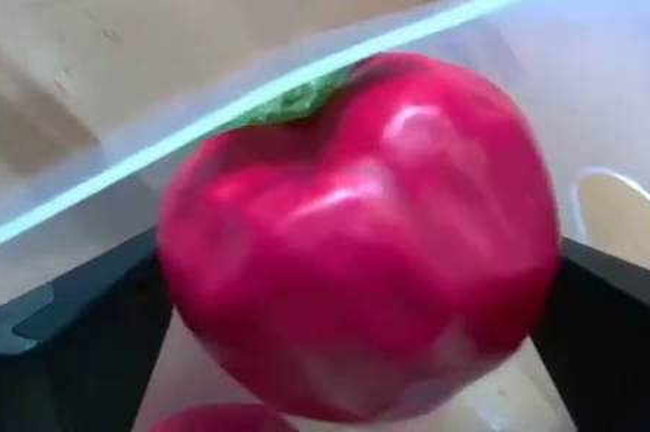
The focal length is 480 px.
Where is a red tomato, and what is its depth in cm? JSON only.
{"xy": [355, 228], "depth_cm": 6.9}
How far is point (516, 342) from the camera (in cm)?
8.3
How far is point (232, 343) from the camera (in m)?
0.080
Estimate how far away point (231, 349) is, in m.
0.081
